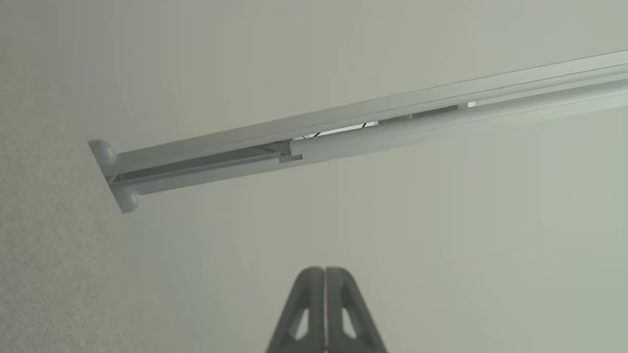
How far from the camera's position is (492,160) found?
0.676 metres

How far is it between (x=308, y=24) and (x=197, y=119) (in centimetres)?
19.4

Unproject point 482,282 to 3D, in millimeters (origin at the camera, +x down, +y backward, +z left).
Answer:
(184, -748, -293)

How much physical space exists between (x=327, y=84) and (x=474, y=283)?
0.420 metres

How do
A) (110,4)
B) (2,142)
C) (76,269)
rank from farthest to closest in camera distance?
(110,4), (76,269), (2,142)

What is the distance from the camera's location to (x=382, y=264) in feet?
2.413

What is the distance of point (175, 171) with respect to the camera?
67.6 centimetres

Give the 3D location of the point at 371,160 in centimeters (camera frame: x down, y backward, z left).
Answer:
(-2.3, -67.6, -8.5)

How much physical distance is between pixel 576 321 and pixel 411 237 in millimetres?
376

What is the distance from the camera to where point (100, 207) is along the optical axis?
33.8cm

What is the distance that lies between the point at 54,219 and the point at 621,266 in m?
0.844

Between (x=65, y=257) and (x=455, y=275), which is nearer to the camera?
(x=65, y=257)

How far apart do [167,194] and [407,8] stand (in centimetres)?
42.7

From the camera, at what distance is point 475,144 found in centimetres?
66.9

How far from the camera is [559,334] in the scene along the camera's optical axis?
0.788 m

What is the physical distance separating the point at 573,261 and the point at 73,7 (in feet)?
2.718

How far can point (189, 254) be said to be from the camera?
726 mm

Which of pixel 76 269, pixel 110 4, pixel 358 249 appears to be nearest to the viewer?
pixel 76 269

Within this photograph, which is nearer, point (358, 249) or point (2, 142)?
point (2, 142)

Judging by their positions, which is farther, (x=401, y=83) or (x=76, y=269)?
(x=401, y=83)

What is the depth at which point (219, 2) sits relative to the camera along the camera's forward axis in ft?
1.920

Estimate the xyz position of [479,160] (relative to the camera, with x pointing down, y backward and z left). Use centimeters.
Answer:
(-2.4, -67.6, -24.9)

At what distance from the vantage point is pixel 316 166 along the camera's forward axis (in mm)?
678
